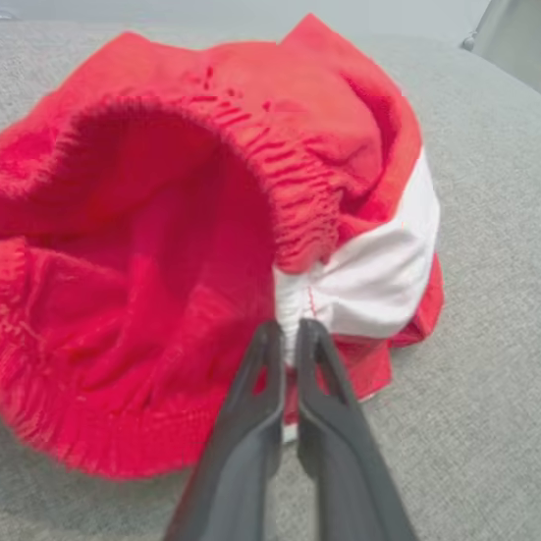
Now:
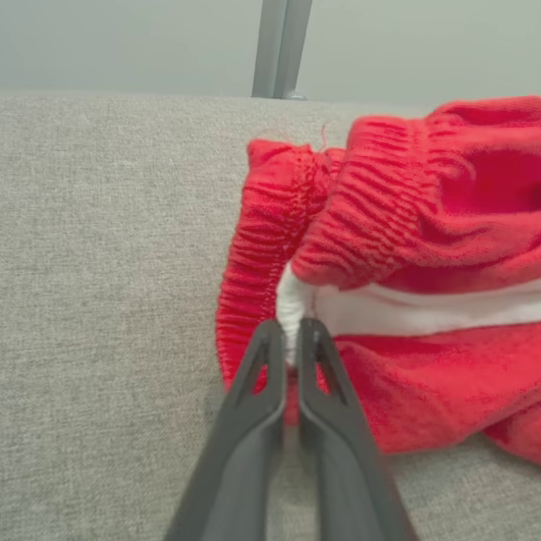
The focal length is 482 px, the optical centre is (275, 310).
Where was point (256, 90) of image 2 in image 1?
out of view
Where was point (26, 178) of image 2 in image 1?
out of view
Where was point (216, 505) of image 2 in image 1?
on the gripper
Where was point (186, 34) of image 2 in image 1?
out of view
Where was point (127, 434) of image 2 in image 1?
out of view
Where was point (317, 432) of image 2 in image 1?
on the gripper
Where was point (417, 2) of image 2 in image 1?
out of view
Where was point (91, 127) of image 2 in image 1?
out of view
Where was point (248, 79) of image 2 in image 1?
out of view
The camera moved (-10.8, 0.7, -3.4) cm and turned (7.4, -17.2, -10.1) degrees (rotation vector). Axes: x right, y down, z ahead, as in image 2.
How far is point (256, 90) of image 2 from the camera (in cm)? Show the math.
Same point in image 1: out of view, so can't triangulate
Depth by eye: about 66.3 cm
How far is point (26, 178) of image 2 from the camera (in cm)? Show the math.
Same point in image 1: out of view, so can't triangulate
Depth by eye: about 22.6 cm
